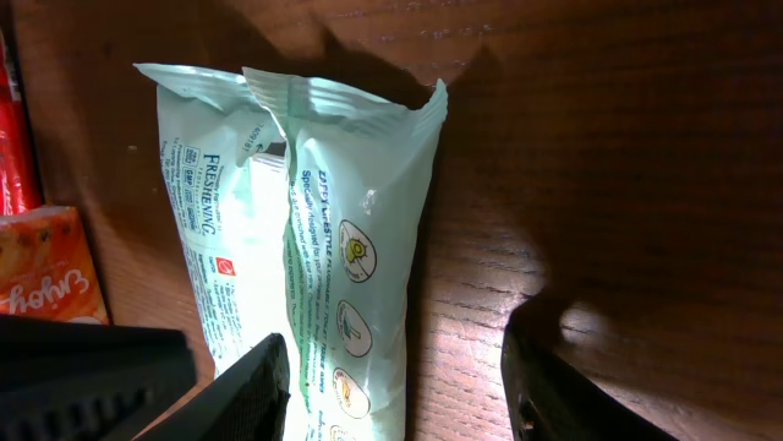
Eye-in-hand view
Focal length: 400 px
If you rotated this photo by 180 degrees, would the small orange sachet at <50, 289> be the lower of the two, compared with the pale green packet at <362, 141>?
No

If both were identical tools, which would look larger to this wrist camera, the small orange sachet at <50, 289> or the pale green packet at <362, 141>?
The pale green packet

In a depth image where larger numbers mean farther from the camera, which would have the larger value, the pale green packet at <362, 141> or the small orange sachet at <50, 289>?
The small orange sachet

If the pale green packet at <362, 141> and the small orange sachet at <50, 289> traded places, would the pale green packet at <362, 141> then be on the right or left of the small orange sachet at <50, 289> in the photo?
Left

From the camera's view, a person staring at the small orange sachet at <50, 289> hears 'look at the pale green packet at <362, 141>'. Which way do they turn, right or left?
Right

